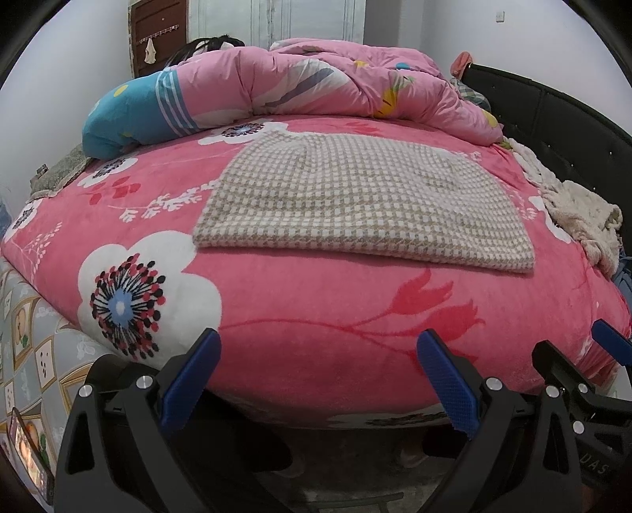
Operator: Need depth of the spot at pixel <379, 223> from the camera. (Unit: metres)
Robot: 0.249
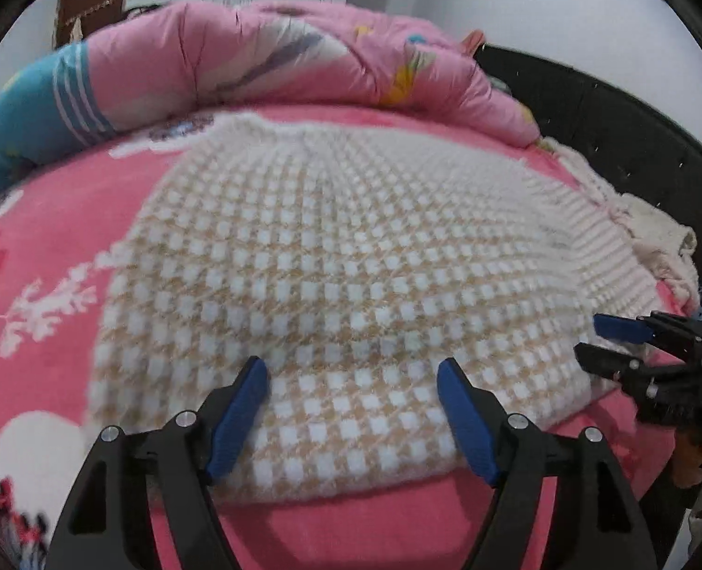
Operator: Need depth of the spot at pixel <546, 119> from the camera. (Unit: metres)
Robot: 0.794
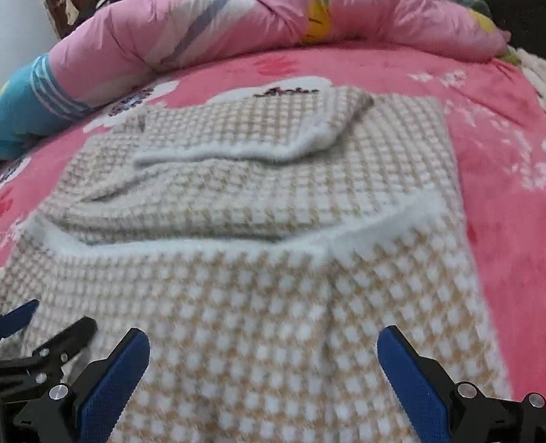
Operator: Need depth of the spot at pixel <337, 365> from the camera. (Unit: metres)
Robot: 0.131
